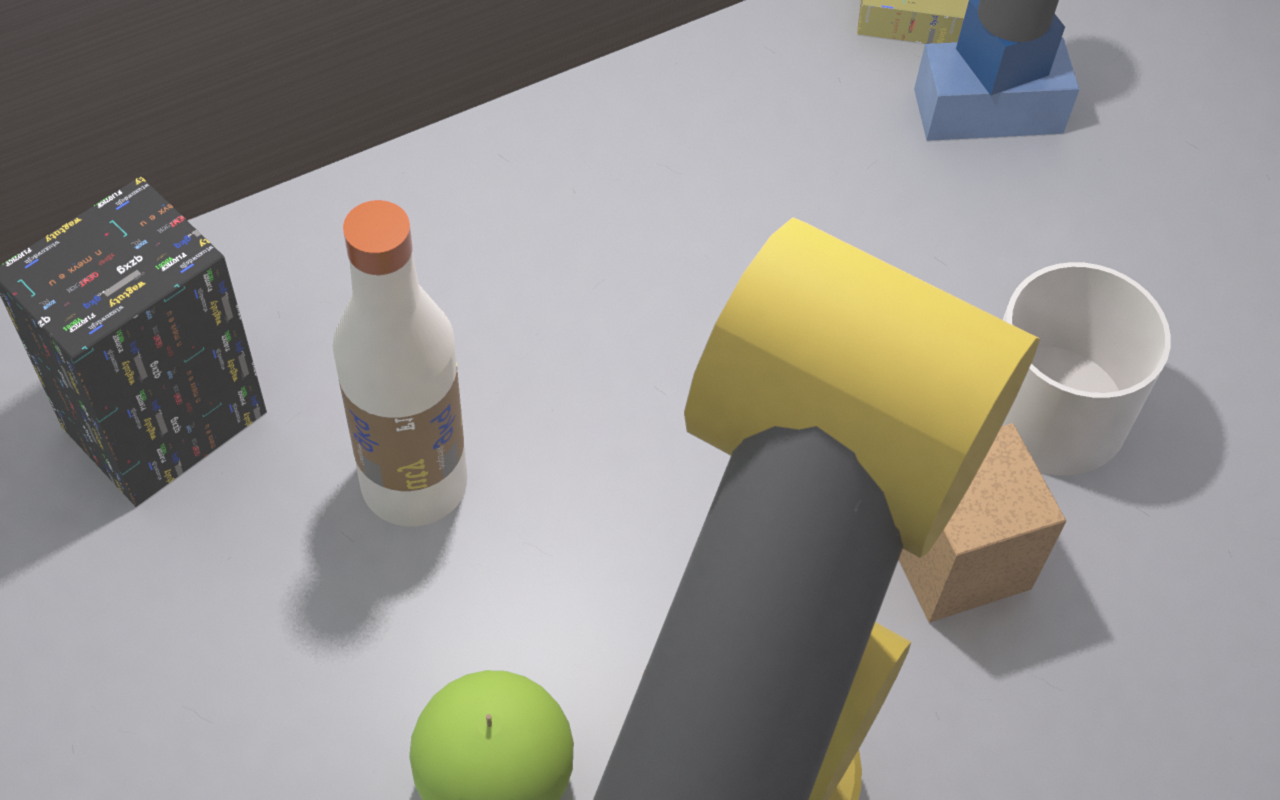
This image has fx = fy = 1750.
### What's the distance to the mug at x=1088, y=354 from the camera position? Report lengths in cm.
103.6

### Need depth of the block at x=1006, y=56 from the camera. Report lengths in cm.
106.7

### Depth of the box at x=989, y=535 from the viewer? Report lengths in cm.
88.5

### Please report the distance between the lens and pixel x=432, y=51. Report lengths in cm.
153.1

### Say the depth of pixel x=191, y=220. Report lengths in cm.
107.5

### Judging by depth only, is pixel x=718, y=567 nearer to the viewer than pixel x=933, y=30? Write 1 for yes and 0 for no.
1

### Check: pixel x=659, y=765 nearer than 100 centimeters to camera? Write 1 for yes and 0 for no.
1

